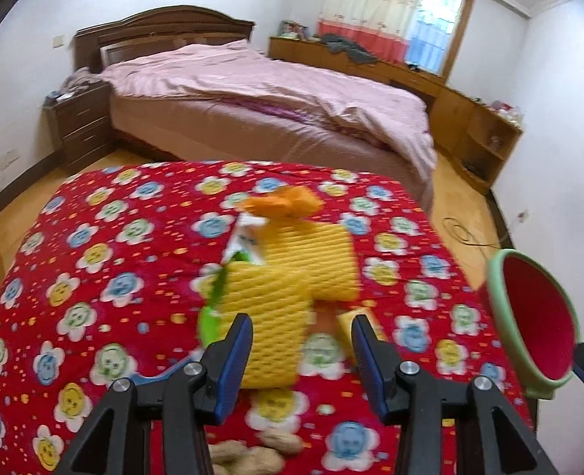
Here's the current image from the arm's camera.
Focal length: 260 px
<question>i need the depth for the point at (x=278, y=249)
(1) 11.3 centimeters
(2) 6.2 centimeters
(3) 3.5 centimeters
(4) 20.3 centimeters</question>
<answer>(4) 20.3 centimeters</answer>
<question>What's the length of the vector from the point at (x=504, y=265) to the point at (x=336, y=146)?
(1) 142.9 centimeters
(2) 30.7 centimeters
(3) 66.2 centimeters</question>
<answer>(3) 66.2 centimeters</answer>
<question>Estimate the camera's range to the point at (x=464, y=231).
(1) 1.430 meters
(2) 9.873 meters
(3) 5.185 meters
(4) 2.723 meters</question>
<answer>(1) 1.430 meters</answer>
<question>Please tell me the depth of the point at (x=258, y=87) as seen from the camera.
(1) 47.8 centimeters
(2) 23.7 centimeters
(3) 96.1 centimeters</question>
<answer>(3) 96.1 centimeters</answer>
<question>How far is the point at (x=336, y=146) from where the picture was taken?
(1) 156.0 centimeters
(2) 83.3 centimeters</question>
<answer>(2) 83.3 centimeters</answer>
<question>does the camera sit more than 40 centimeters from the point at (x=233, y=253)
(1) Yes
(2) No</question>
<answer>(2) No</answer>
